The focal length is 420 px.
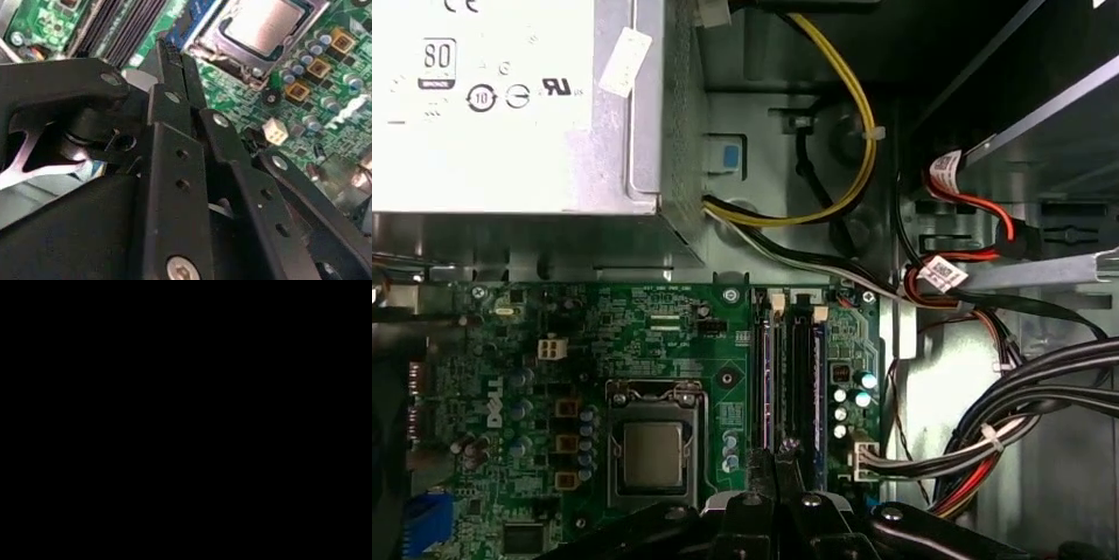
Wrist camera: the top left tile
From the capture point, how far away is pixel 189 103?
0.132 m

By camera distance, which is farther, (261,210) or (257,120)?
(257,120)

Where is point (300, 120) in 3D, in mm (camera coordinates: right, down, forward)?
(71, -13, 276)

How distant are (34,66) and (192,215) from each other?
2.12 inches

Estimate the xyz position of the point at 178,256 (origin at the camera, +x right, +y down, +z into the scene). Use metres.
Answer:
(-0.001, 0.019, 0.071)

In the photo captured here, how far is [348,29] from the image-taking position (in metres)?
0.239

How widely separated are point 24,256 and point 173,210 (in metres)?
0.027

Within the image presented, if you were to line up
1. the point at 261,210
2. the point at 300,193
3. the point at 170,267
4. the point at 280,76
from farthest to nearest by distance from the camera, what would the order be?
the point at 280,76
the point at 300,193
the point at 261,210
the point at 170,267

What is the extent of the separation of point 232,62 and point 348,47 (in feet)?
0.209

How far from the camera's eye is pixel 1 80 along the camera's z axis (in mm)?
90

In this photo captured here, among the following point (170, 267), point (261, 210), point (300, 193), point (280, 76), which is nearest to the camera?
point (170, 267)

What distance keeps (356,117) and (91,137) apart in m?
0.215

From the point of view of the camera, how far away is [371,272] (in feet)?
0.336

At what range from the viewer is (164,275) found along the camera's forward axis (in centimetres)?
6.6

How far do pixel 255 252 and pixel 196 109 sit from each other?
0.060m

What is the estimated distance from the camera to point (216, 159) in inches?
4.46

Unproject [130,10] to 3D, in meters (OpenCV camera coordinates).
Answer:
(-0.029, -0.069, 0.219)

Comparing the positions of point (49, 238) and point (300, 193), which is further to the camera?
point (300, 193)

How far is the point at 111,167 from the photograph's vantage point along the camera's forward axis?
115 millimetres

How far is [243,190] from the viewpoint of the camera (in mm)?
99

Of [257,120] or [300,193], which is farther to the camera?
[257,120]

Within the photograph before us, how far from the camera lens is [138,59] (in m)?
0.243

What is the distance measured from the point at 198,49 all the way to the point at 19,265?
0.630 feet
